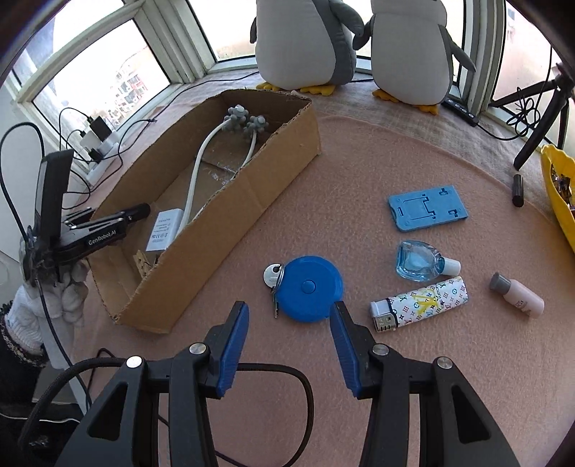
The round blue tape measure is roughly 2 inches across.
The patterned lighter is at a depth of 5 inches.
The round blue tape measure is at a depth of 6 inches.
